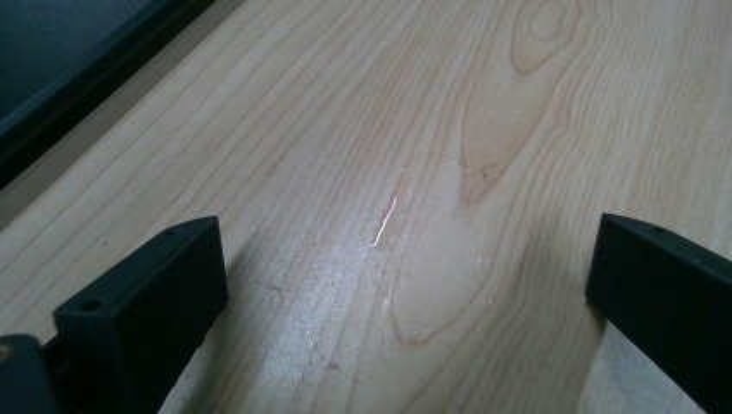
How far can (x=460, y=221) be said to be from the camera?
0.138 metres

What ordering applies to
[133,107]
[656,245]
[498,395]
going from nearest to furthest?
[656,245]
[498,395]
[133,107]

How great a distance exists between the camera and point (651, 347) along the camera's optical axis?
0.270 feet

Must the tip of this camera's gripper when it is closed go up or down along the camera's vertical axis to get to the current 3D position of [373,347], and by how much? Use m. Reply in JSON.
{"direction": "down", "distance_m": 0.037}

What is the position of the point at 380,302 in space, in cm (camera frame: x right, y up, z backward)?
(0.5, -3.1, -12.4)

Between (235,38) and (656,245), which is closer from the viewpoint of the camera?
(656,245)

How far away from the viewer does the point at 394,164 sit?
149 mm

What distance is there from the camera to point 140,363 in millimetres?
62

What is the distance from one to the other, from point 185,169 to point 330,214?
0.060m

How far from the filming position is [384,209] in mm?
139

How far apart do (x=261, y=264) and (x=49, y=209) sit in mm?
84

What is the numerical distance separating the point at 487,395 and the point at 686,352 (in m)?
0.055

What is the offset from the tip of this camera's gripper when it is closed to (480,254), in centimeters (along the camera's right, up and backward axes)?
(3.1, -0.9, -1.9)

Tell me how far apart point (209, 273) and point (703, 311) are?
101 mm

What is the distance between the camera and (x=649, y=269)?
3.17 inches

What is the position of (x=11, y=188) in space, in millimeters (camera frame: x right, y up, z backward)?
(-136, 7, -143)

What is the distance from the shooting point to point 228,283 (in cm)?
11.5

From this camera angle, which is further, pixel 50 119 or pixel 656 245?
pixel 50 119

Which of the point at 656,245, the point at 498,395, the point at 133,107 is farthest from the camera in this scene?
the point at 133,107

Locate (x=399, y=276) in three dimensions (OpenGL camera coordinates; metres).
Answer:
(0.011, -0.024, -0.128)

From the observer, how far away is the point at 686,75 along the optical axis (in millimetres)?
172

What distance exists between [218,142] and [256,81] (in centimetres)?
3.5

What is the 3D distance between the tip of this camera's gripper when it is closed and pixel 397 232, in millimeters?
22

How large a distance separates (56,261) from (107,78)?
0.270 feet

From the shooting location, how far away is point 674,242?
0.078 m

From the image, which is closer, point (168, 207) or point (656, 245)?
point (656, 245)

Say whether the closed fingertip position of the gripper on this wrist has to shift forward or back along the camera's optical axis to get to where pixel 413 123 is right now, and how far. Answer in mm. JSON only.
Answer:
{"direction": "forward", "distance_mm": 44}
